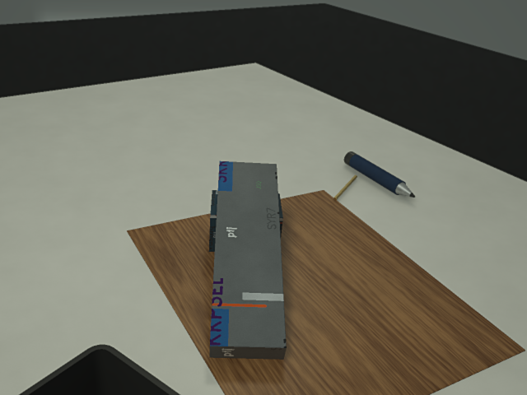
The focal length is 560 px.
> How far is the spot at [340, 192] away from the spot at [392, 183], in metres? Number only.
0.066
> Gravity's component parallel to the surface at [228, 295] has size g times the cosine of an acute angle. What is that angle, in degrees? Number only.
73
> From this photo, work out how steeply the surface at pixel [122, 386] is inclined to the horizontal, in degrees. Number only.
90
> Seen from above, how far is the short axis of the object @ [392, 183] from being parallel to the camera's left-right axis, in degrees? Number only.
36
